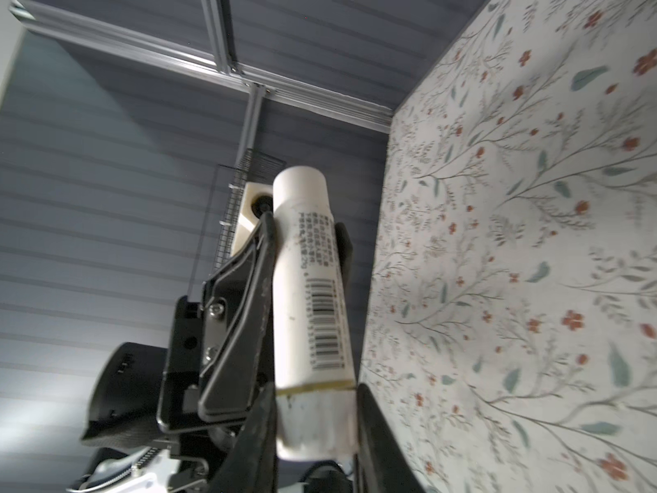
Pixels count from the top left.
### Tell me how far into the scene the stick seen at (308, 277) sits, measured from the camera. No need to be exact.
9 cm.

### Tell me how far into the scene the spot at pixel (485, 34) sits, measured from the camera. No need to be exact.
42 cm.

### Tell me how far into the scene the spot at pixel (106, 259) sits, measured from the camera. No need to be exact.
62 cm.

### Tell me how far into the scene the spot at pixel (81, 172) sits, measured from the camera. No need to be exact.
63 cm.

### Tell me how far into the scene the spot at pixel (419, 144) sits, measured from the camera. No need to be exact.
57 cm.

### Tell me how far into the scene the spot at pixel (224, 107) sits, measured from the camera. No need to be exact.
71 cm.

